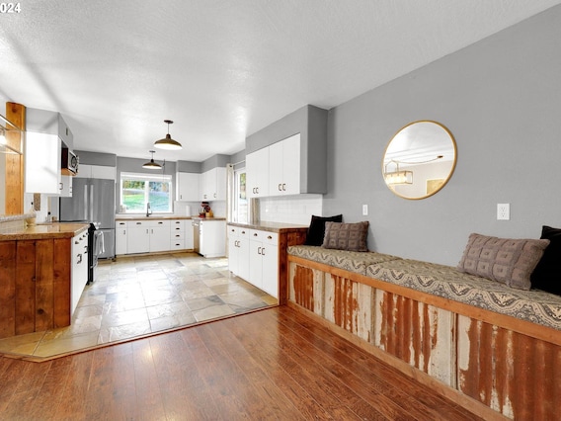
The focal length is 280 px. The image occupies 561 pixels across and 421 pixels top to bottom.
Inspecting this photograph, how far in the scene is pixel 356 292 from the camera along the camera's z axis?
2502 mm

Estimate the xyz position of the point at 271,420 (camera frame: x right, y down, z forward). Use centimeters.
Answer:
(-5, 120, 159)

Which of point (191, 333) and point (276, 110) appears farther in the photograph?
point (276, 110)

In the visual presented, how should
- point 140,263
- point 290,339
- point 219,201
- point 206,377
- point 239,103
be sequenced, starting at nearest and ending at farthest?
1. point 206,377
2. point 290,339
3. point 239,103
4. point 140,263
5. point 219,201

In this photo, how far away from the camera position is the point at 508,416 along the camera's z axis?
1494mm

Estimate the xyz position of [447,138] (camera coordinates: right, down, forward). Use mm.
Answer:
(1453, -620, 2322)

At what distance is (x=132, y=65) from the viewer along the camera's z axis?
2701 mm

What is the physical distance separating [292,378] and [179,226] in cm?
613

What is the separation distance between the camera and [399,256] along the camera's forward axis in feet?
8.92

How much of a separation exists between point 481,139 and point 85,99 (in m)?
4.35

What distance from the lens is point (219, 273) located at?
5.05 meters

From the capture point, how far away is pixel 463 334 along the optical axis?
171 centimetres

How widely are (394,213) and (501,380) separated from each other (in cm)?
157

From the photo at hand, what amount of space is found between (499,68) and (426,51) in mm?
583

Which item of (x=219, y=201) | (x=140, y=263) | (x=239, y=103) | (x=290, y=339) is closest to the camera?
(x=290, y=339)

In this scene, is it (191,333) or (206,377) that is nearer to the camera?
(206,377)

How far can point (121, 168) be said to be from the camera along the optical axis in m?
7.45

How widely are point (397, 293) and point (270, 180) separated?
2715 millimetres

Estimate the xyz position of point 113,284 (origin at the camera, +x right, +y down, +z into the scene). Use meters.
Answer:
(-2.58, 1.14, 4.40)

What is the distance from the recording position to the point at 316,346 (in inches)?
96.6

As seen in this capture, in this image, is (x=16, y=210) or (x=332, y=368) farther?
(x=16, y=210)

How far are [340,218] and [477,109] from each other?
5.87 ft

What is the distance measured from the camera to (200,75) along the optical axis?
288cm
